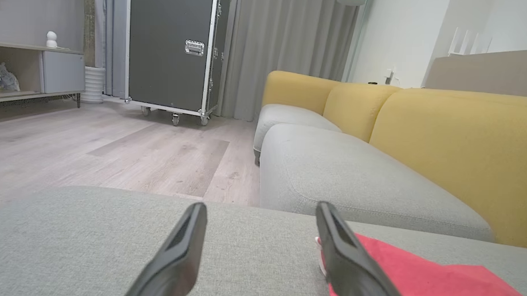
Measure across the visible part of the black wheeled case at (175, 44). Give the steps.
True span ~ 77.3 cm
Opposite edges: (125, 37), (217, 51)
Span in pixels = sqrt((217 - 125)**2 + (51 - 37)**2) = 93 px
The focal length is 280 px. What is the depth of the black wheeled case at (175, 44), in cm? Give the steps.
Depth = focal length * true span / span in pixels = 280 * 77.3 / 93 = 232.7 cm
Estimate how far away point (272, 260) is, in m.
0.32
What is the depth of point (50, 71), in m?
2.12
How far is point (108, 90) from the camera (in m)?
3.50
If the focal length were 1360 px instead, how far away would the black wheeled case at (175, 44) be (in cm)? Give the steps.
Depth = focal length * true span / span in pixels = 1360 * 77.3 / 93 = 1130.4 cm
